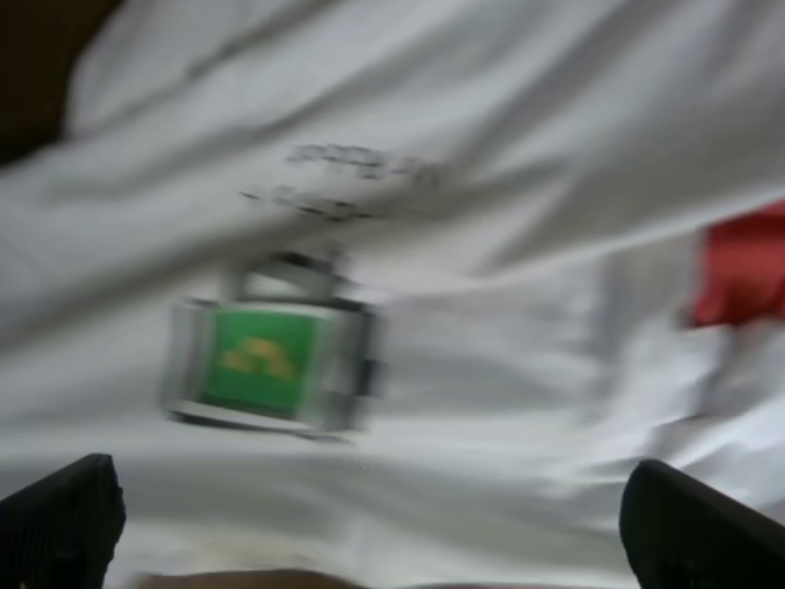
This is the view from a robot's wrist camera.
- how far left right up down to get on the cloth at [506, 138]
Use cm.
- 6.9 centimeters right, then 2.5 centimeters up.
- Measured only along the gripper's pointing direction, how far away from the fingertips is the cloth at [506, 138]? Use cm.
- 21.8 centimeters.
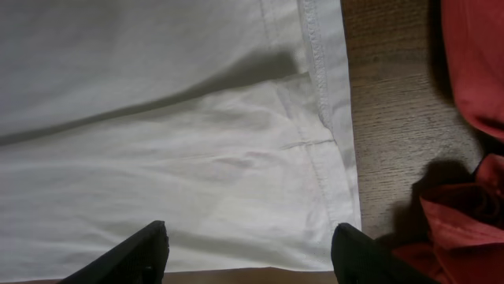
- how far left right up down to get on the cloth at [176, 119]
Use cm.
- 5.4 centimeters left, then 0.8 centimeters up.
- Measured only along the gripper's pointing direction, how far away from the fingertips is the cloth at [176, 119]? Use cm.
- 10.3 centimeters.
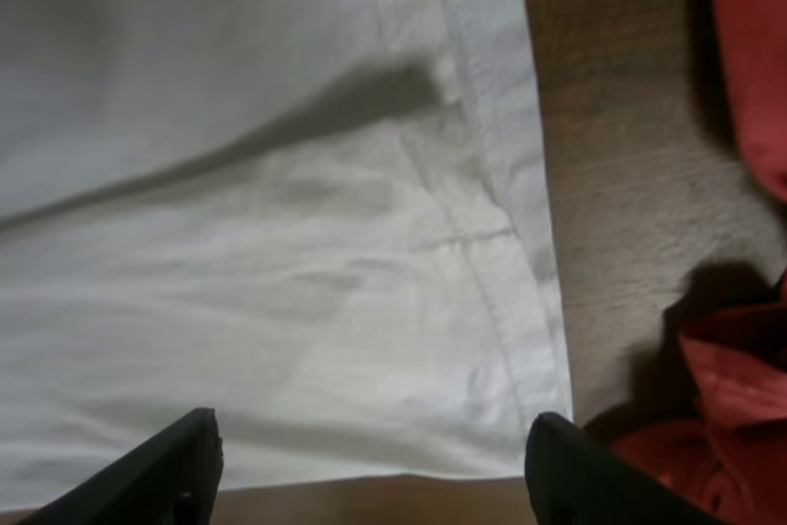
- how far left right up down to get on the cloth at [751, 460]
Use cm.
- 13.8 centimeters right, then 6.6 centimeters down.
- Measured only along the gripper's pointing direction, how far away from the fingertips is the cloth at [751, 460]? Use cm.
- 5.4 centimeters.
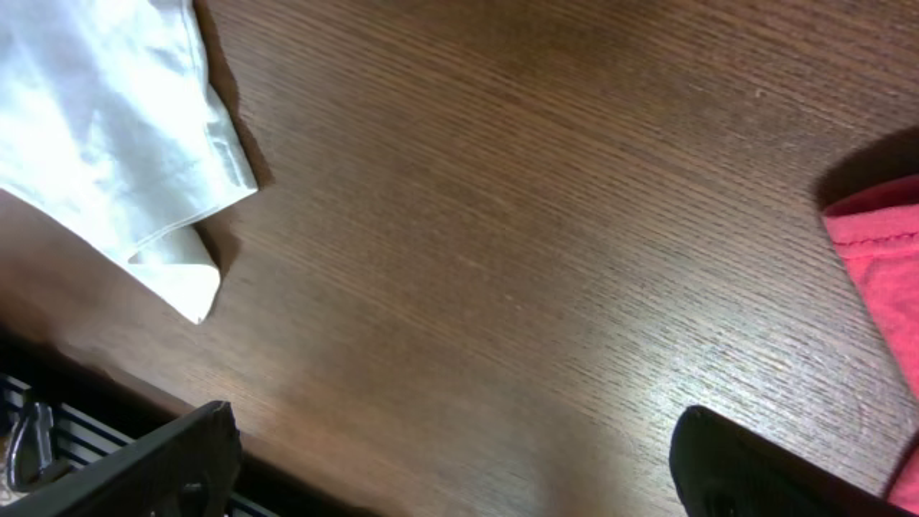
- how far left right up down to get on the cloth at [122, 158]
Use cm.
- 15.8 centimeters left, then 2.3 centimeters up.
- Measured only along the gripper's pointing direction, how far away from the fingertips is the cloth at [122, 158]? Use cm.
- 14.5 centimeters.
